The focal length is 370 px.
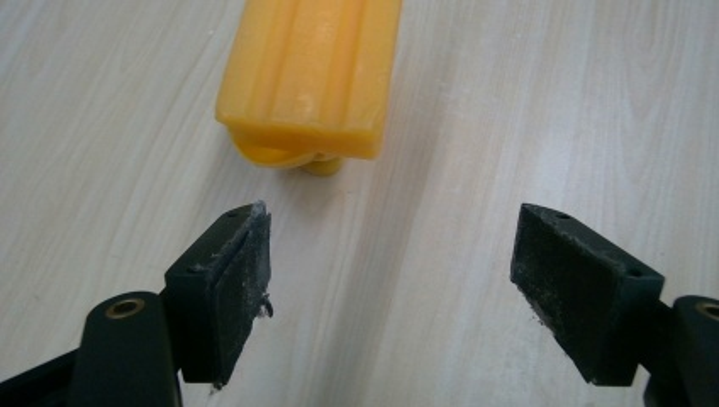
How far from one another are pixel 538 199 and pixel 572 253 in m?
0.15

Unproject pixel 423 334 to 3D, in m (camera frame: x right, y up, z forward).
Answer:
(0.035, -0.073, 0.204)

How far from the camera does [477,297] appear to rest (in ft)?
0.68

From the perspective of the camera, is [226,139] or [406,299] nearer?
[406,299]

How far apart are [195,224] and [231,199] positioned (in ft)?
0.09

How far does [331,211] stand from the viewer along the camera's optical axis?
0.23 metres

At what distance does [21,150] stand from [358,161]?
0.781ft

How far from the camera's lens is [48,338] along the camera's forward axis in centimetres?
21.8

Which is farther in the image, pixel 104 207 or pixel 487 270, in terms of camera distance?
pixel 104 207

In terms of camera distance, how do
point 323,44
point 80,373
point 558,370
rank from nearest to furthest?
1. point 80,373
2. point 323,44
3. point 558,370

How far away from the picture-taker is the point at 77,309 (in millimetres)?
222

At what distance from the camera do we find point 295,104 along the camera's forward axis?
0.493ft

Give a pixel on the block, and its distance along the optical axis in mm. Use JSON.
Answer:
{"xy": [309, 77], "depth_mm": 153}

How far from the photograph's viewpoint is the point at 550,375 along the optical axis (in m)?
0.19

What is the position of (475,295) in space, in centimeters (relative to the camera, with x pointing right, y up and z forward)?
(6.5, -5.2, 20.7)

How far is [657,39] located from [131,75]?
36.6 cm

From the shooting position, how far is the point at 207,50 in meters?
0.27

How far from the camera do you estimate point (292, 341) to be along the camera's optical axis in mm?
207
